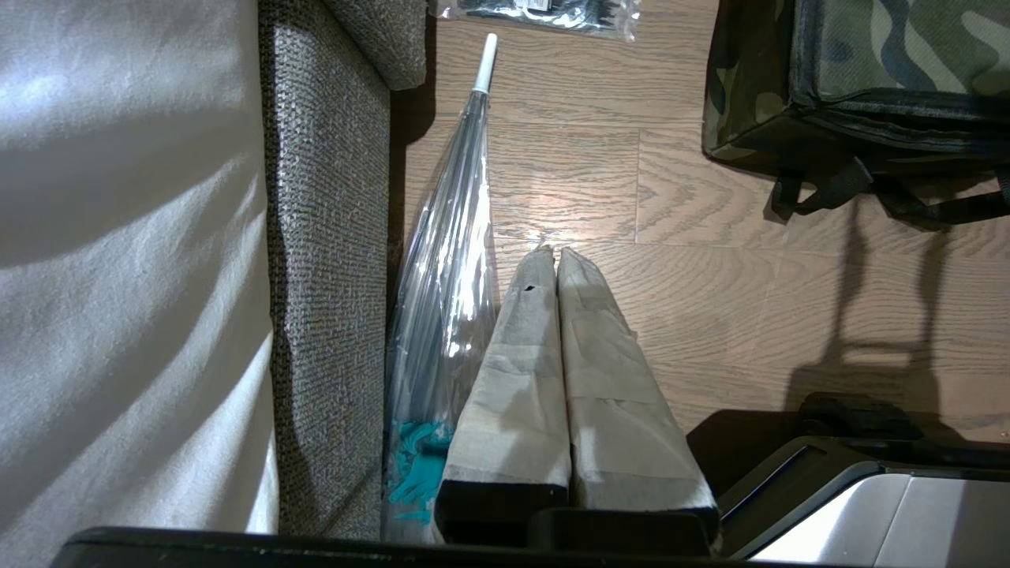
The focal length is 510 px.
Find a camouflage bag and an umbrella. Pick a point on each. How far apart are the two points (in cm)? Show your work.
Camouflage bag: pixel (857, 89), depth ~ 39.2 cm
Umbrella: pixel (443, 312), depth ~ 52.1 cm
Difference across the image ~ 38.0 cm
Depth difference = 52.1 - 39.2 = 12.9 cm
Distance = sqrt(difference across the image**2 + depth difference**2) = sqrt(38.0**2 + 12.9**2) = 40.1 cm
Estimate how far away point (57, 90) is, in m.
0.14
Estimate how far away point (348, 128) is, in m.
0.35
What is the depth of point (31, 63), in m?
0.13
